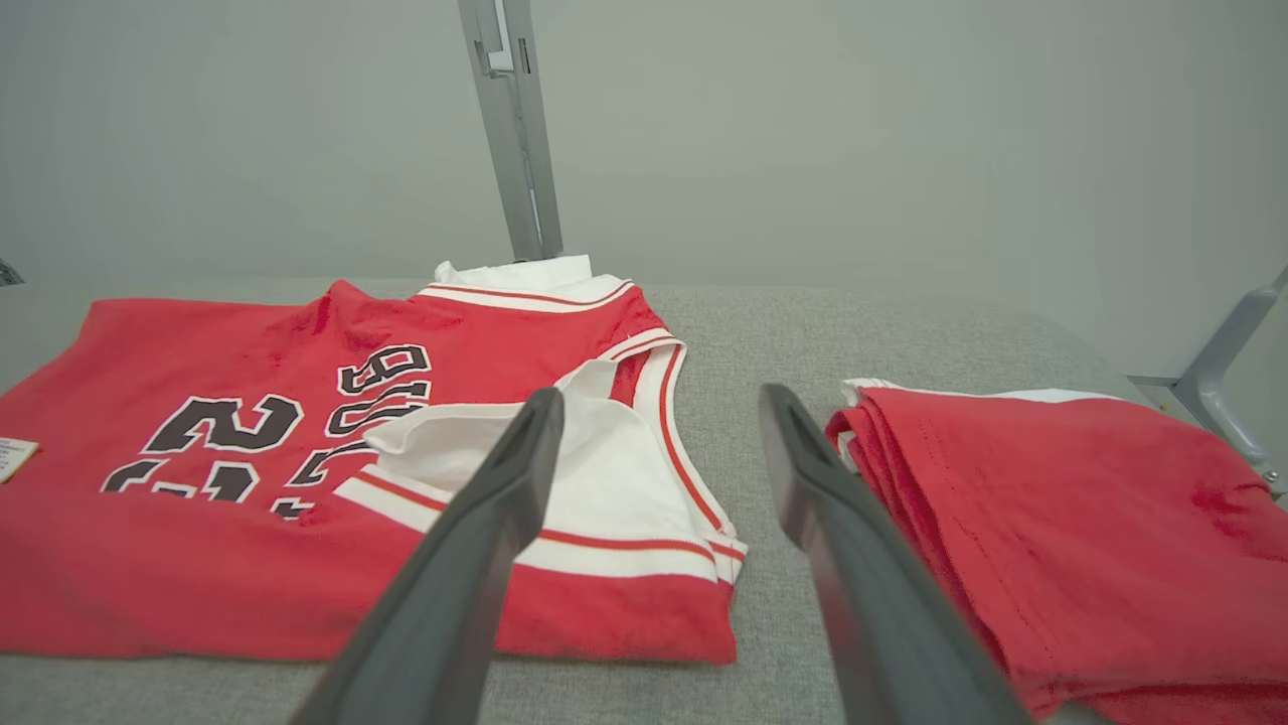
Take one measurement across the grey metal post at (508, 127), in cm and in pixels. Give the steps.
Physical size ≈ 6.9 cm
Endpoints: (486, 131), (544, 123)
Size in the image = √((544 − 486)² + (131 − 123)²) = 59 px
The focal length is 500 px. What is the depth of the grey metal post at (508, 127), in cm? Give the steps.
Depth = focal length × physical size ÷ size in the image = 500 × 6.9 ÷ 59 = 58.5 cm
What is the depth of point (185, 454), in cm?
24.1
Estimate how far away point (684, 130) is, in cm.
54.2
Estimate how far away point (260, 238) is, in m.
0.675
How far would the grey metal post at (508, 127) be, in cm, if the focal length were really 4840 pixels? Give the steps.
Depth = focal length × physical size ÷ size in the image = 4840 × 6.9 ÷ 59 = 566.0 cm
